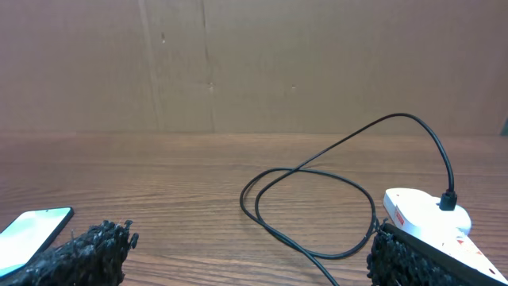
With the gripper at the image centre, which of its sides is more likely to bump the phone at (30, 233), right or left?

left

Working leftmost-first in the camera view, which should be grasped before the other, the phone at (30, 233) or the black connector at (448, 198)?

the phone

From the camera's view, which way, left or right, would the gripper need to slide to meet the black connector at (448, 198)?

right

